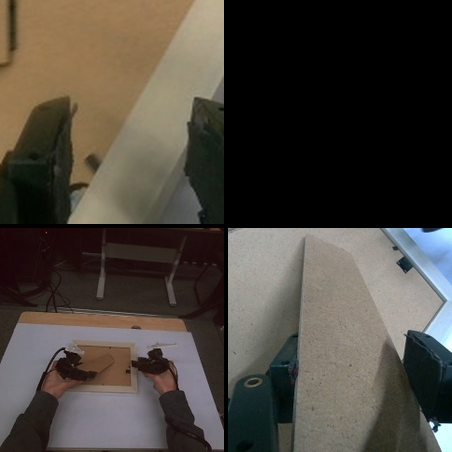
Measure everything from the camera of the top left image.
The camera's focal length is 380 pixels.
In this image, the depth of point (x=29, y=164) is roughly 2.9 inches.
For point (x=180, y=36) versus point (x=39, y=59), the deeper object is point (x=39, y=59).
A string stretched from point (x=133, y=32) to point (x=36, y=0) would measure 2.2 inches.
